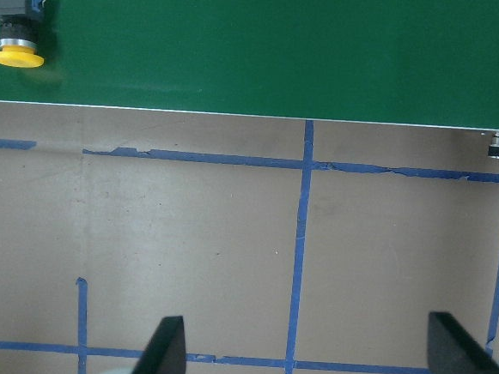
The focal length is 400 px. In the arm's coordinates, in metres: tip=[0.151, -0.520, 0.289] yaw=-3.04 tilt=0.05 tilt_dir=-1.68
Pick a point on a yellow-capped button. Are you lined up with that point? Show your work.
Yellow-capped button: pixel (15, 56)
Spot straight below the gripper: (282, 214)
Offset right in the picture ≈ -0.228 m
Offset up in the picture ≈ 0.157 m
Picture right, in the arm's axes = (cos(yaw), sin(yaw)) = (cos(-3.04), sin(-3.04)) = (-0.995, -0.101)
Picture up, in the arm's axes = (-sin(yaw), cos(yaw)) = (0.101, -0.995)
Move = offset right · picture right + offset up · picture up = -0.228 · (-0.995, -0.101) + 0.157 · (0.101, -0.995) = (0.243, -0.133) m
Target = tip + move = (0.151, -0.520) + (0.243, -0.133) = (0.394, -0.653) m
Length of the move = √(0.243² + (-0.133)²) = 0.277 m
Lined up (within 0.02 m)? 0.277 ≥ 0.02, so no
